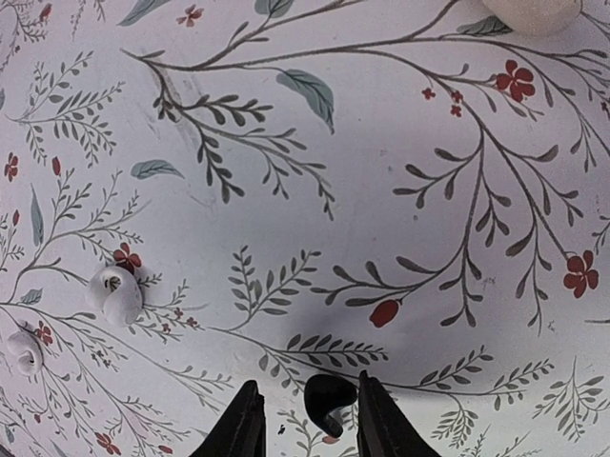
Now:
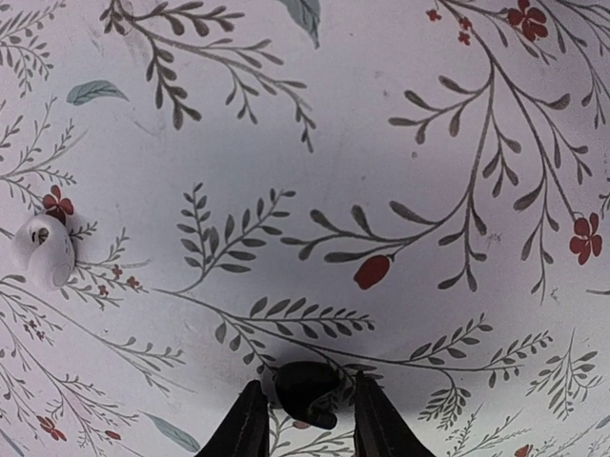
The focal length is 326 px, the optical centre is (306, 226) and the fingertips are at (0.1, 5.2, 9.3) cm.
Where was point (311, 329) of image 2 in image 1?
[336, 360]
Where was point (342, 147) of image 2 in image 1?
[356, 215]
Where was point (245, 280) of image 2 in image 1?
[283, 321]
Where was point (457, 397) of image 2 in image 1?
[466, 418]
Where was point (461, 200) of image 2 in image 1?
[457, 252]
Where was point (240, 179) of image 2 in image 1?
[277, 242]
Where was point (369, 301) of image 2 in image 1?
[383, 336]
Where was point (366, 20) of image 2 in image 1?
[371, 106]
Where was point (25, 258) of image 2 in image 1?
[100, 301]
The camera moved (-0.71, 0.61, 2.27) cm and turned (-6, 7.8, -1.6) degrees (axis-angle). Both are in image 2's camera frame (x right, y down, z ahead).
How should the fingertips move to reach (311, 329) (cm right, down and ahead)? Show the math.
In image 1: (336, 360)
Lens distortion: too large to triangulate
Depth: about 9.1 cm
Right of the camera = (x - centre x) * depth / focal length = (311 - 306) * 9.1 / 326 = 0.1 cm
Down from the camera = (y - centre y) * depth / focal length = (329 - 226) * 9.1 / 326 = 2.9 cm
From the fingertips = (right, down, depth) - fingertips = (0.1, 2.9, 9.1) - (0.1, 5.2, 9.3) = (0.0, -2.3, -0.2) cm
Between the fingers? no
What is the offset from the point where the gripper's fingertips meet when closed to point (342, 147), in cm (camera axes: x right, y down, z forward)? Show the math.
In image 1: (356, 215)
Lens distortion: small
Without the rotation = (356, 215) rotated by (6, -7.8, 1.6) degrees = (312, 182)
Disparity in y = 182 - 147 = 35 px
Pixels from centre = 182 - 226 = -44 px
Depth = (focal length * move down - pixels from centre * move ahead) / disparity = (326 * 0.61 - (-44) * 2.27) / 35 = (198.86 - (-99.88)) / 35 = 298.74 / 35 = 8.5 cm
Right of the camera = (x - centre x) * depth / focal length = (342 - 306) * 8.5 / 326 = 0.9 cm
Down from the camera = (y - centre y) * depth / focal length = (147 - 226) * 8.5 / 326 = -2.1 cm
From the fingertips = (right, down, depth) - fingertips = (0.9, -2.1, 8.5) - (0.1, 5.2, 9.3) = (0.8, -7.3, -0.8) cm
Between the fingers? no
